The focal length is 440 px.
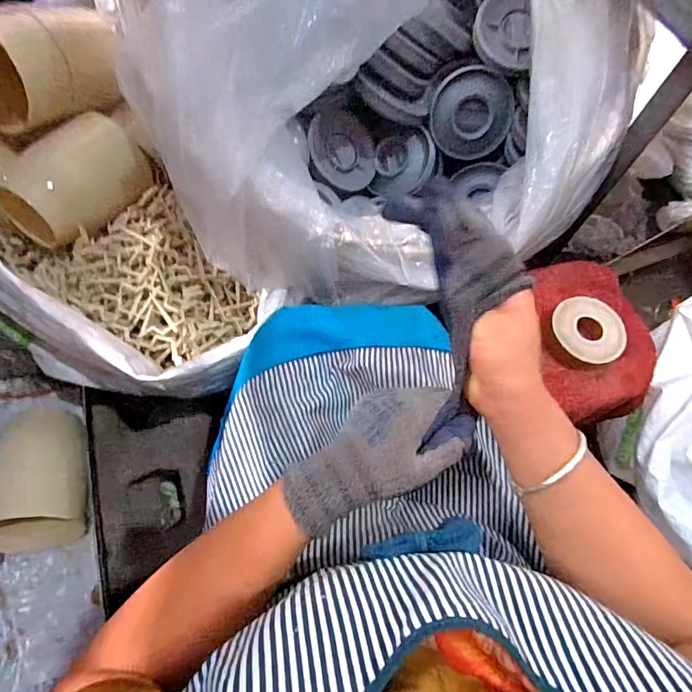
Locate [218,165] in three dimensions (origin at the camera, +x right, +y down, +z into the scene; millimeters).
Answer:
(-148, -210, 507)

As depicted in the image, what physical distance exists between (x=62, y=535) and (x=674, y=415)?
2.970ft

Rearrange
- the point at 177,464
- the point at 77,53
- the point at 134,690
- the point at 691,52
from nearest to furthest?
1. the point at 134,690
2. the point at 691,52
3. the point at 77,53
4. the point at 177,464

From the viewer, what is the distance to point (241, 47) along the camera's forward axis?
480 millimetres

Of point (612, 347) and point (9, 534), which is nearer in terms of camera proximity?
point (612, 347)

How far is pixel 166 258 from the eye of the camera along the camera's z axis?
660mm

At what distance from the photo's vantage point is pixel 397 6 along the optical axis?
21.50 inches

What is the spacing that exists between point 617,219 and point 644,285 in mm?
181

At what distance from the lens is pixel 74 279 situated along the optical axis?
648mm

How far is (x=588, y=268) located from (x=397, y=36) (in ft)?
1.548

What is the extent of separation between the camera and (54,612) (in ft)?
2.166

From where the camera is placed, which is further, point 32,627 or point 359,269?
point 32,627

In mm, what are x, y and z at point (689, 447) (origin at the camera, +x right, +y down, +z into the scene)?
(439, 130, 557)

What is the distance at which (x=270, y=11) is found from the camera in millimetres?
470

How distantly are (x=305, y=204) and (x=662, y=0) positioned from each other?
1.527ft

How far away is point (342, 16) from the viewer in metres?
0.493

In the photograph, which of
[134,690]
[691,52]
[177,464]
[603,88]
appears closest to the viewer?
[134,690]

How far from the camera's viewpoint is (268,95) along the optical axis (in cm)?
49.2

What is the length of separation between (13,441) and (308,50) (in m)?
0.653

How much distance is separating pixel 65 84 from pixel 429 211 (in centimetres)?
58.5

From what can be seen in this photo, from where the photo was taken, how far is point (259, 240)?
573 mm

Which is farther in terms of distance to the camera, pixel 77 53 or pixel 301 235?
pixel 77 53

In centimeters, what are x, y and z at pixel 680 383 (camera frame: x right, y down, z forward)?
(44.6, 5.0, 58.4)
